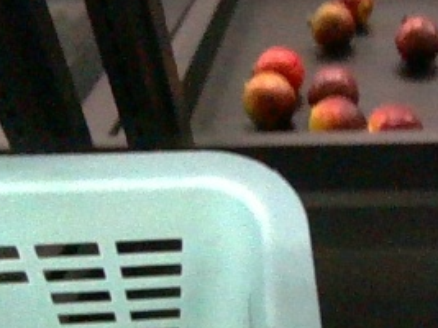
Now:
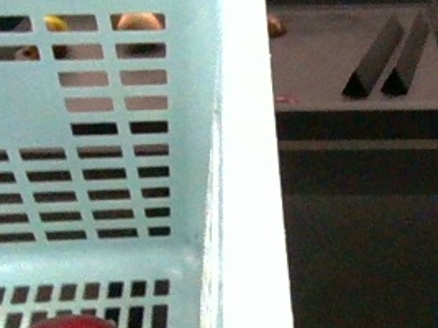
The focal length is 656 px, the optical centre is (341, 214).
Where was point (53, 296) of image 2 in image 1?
out of view
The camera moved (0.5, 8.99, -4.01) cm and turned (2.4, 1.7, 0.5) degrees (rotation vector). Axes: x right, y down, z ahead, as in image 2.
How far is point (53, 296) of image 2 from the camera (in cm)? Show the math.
Match in image 1: out of view, so can't triangulate
Depth ≈ 37.9 cm
